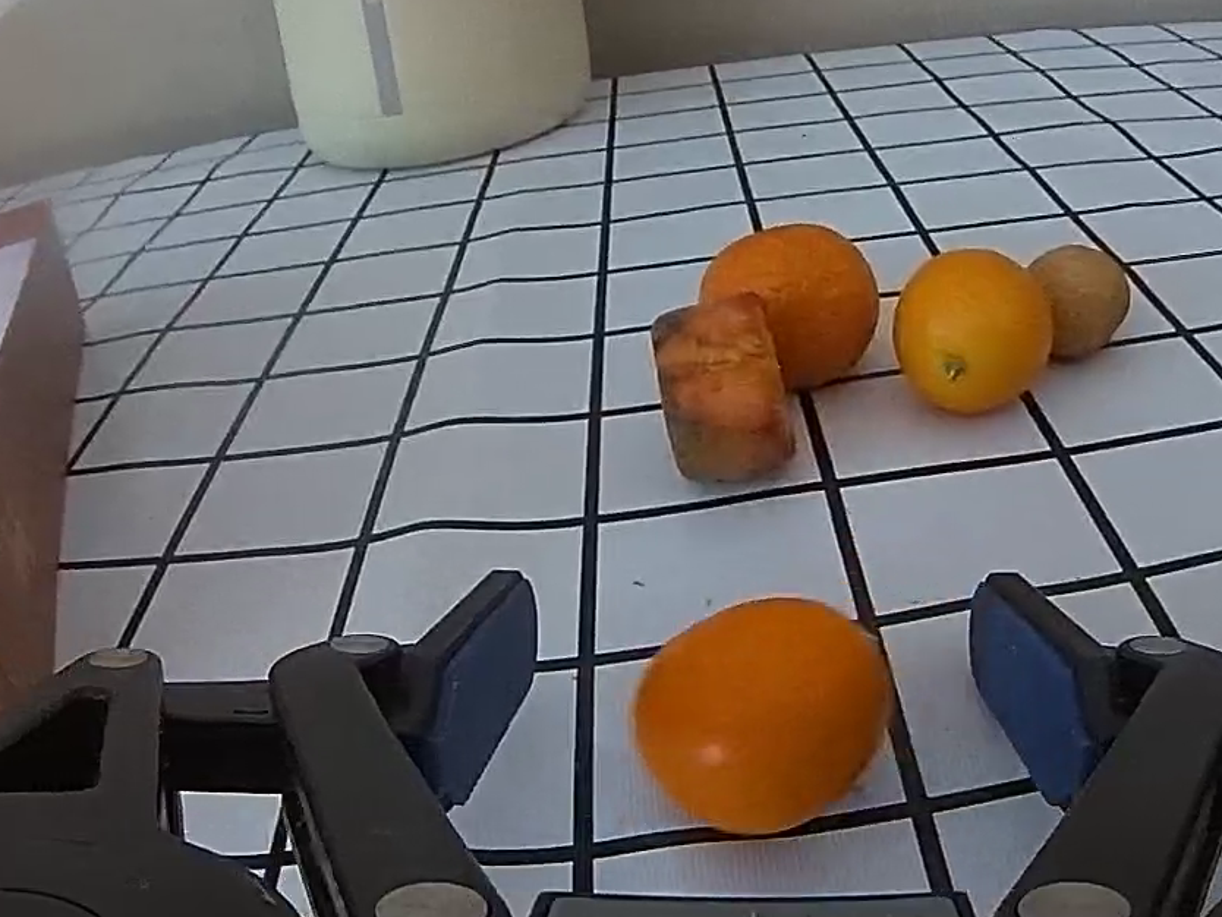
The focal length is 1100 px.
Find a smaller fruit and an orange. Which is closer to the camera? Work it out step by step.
Smaller fruit: at (1085, 280), depth ≈ 23.8 cm
Orange: at (758, 717), depth ≈ 13.1 cm
Depths: 13.1 < 23.8
Closer to the camera: orange
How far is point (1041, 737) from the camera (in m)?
0.110
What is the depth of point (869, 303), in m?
0.240
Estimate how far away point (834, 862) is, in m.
0.135
